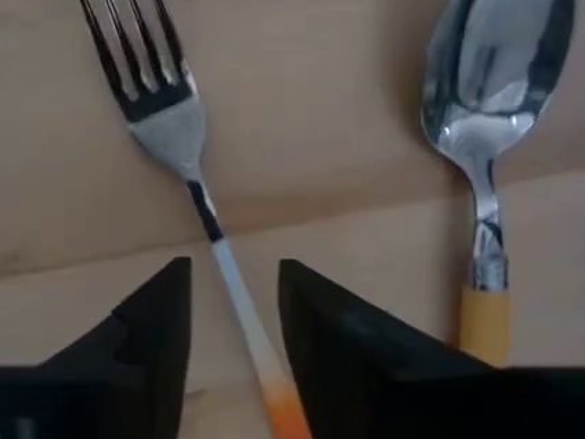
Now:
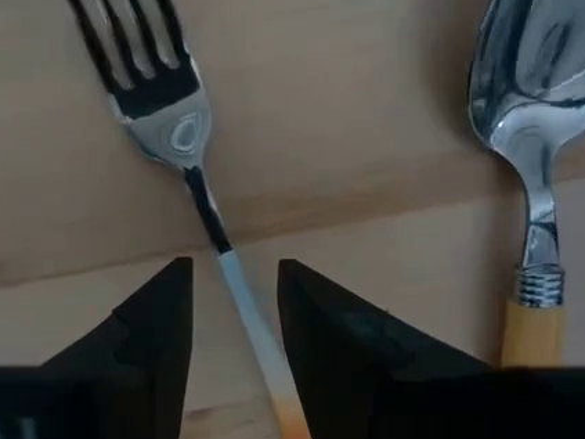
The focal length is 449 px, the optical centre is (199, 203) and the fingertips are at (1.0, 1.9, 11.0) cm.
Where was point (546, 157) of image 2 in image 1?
[491, 164]
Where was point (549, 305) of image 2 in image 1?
[495, 289]
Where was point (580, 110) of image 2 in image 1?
[511, 121]
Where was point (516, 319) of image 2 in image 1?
[470, 302]
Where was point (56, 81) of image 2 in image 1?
[70, 89]
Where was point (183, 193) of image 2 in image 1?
[181, 191]
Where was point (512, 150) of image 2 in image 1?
[459, 155]
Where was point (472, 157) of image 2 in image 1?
[425, 161]
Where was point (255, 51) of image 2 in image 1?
[243, 67]
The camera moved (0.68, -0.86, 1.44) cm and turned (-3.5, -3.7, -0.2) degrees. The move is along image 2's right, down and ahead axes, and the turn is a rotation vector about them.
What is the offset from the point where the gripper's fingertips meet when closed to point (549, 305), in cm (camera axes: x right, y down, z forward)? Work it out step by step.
Same point in image 1: (495, 289)
Lens distortion: small
With the camera's turn undone = (495, 289) rotated by (3.5, 3.7, 0.2) degrees = (535, 265)
Disparity in y = 265 − 305 = -40 px
Pixels from centre = 265 − 203 = 62 px
Depth = (focal length × move down − pixels from centre × move ahead) ÷ disparity = (449 × (-0.86) − 62 × 1.44) ÷ (-40) = (-386.14 − 89.28) ÷ (-40) = -475.42 ÷ (-40) = 11.9 cm
Right of the camera = (x − centre x) × depth ÷ focal length = (549 − 199) × 11.9 ÷ 449 = 9.3 cm
Down from the camera = (y − centre y) × depth ÷ focal length = (305 − 203) × 11.9 ÷ 449 = 2.7 cm
Offset = (right, down, depth) − fingertips = (9.3, 2.7, 11.9) − (1.0, 1.9, 11.0) = (8.3, 0.8, 0.9) cm
Between the fingers? no
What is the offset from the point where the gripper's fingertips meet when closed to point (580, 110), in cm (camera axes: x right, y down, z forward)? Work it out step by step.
Same point in image 1: (511, 121)
Lens distortion: small
With the camera's turn undone = (511, 121) rotated by (3.5, 3.7, 0.2) degrees = (561, 89)
Disparity in y = 89 − 110 = -21 px
Pixels from centre = 89 − 203 = -114 px
Depth = (focal length × move down − pixels from centre × move ahead) ÷ disparity = (449 × (-0.86) − (-114) × 1.44) ÷ (-21) = (-386.14 − (-164.16)) ÷ (-21) = -221.98 ÷ (-21) = 10.6 cm
Right of the camera = (x − centre x) × depth ÷ focal length = (580 − 199) × 10.6 ÷ 449 = 9.0 cm
Down from the camera = (y − centre y) × depth ÷ focal length = (110 − 203) × 10.6 ÷ 449 = -2.2 cm
Offset = (right, down, depth) − fingertips = (9.0, -2.2, 10.6) − (1.0, 1.9, 11.0) = (8.0, -4.1, -0.4) cm
Between the fingers? no
